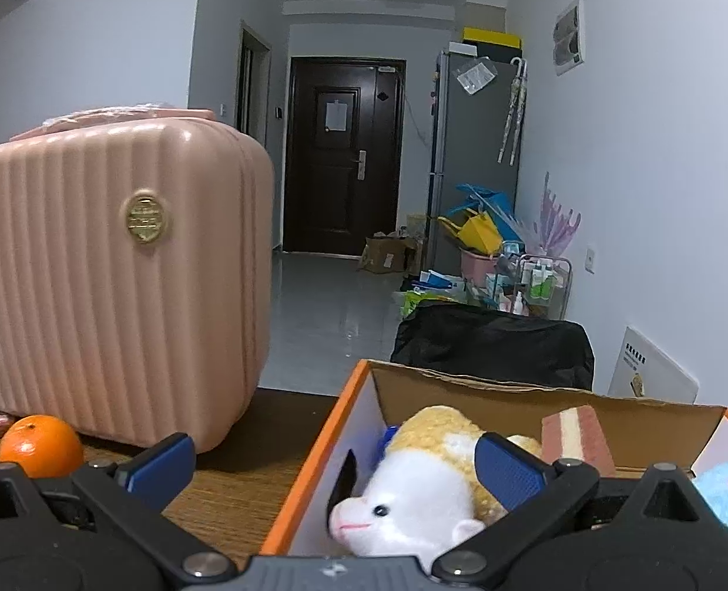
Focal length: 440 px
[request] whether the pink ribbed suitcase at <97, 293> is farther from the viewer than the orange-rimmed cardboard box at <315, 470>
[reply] Yes
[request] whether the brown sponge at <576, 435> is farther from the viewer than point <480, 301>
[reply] No
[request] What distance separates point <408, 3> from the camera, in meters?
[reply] Around 3.630 meters
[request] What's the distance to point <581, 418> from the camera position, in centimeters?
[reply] Around 21.5 centimeters
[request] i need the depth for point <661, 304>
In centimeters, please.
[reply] Around 106.3 centimeters
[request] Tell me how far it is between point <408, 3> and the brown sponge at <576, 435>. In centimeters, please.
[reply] Around 454.6 centimeters
